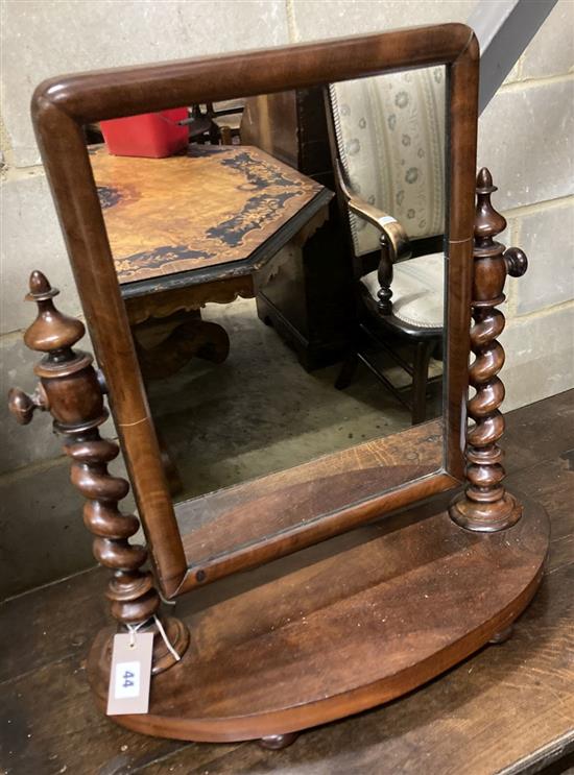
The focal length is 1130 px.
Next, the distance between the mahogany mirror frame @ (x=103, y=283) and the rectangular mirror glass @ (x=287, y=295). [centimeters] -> 20.8 centimeters
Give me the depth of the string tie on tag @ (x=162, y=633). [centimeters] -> 106.8 centimeters
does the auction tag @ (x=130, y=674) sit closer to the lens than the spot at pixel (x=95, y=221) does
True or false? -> False
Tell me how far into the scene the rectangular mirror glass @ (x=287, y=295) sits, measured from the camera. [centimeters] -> 106.8 centimeters
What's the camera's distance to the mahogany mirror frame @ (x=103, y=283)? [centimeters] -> 92.4 centimeters
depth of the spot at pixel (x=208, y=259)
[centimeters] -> 98.7 centimeters
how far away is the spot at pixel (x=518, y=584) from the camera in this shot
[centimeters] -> 111.2 centimeters
